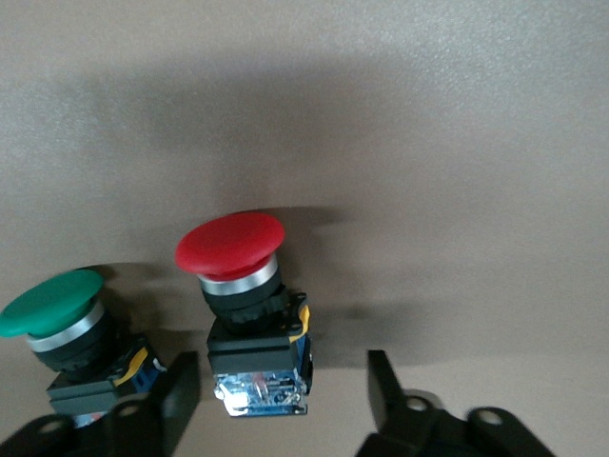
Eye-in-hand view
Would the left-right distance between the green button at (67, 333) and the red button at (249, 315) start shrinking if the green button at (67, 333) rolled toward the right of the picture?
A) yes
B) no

A

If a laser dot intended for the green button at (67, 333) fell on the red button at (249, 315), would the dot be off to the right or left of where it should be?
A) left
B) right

B

